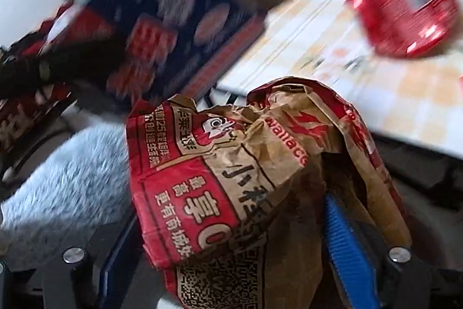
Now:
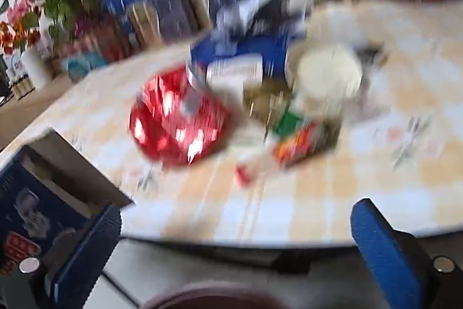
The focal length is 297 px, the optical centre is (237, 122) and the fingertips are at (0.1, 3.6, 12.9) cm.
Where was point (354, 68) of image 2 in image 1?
out of view
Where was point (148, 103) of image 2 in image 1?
out of view
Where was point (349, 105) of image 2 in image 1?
out of view
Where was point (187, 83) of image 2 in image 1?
out of view
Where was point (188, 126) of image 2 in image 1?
[415, 17]
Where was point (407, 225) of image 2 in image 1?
out of view
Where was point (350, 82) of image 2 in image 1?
out of view
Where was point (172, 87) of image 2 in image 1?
out of view
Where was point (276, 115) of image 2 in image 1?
out of view
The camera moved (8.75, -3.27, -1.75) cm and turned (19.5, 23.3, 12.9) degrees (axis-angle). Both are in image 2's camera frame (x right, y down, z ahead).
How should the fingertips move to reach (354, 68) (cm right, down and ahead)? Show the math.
Match in image 1: out of view, so can't triangulate
Depth by eye ~ 32.3 cm
Right of the camera ~ 13.6 cm
Down from the camera ~ -6.3 cm
From the fingertips = (right, down, depth) - fingertips = (13.6, -6.3, 32.3) - (0.1, 3.6, 12.9) = (13.5, -9.9, 19.4) cm
If I closed now, would that point be between the fingertips? no
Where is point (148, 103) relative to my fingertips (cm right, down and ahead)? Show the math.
Match in image 1: out of view, so can't triangulate
Depth by eye ~ 30.3 cm
Right of the camera ~ -9.4 cm
Down from the camera ~ -2.0 cm
From the fingertips = (right, down, depth) - fingertips = (-9.4, -2.0, 30.3) - (0.1, 3.6, 12.9) = (-9.5, -5.6, 17.4) cm
If I closed now, would that point be between the fingertips? no
